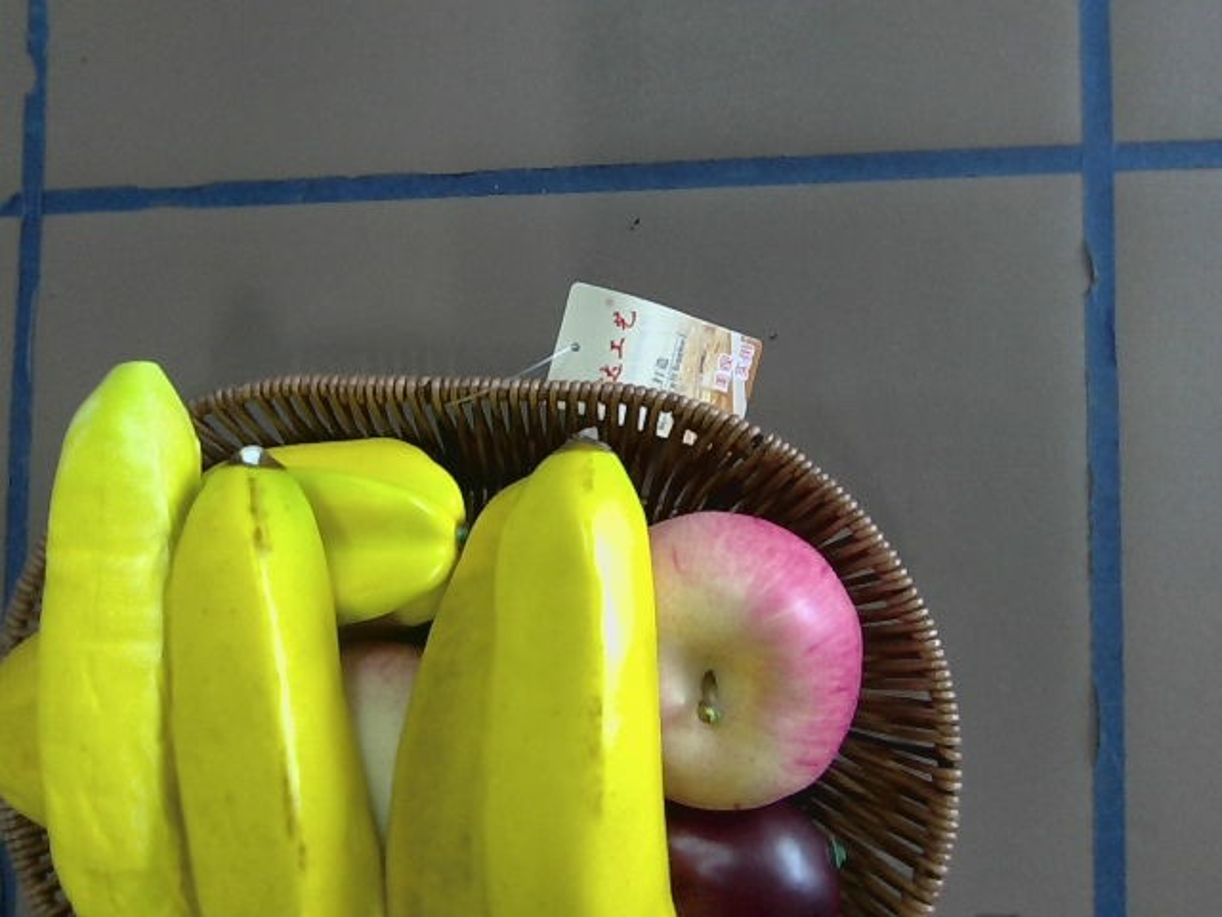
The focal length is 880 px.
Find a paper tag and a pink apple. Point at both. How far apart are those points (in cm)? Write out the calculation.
Paper tag: pixel (638, 342), depth ≈ 29.3 cm
Pink apple: pixel (757, 619), depth ≈ 22.7 cm
Gap in the image plane ≈ 8.5 cm
Depth gap = 29.3 − 22.7 = 6.6 cm
Distance = √(gap in the image plane² + depth gap²) = √(8.5² + 6.6²) = 10.8 cm
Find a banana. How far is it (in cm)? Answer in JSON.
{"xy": [281, 839], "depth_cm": 21.1}
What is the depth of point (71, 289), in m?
0.348
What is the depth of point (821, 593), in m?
0.236
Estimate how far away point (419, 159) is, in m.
0.333
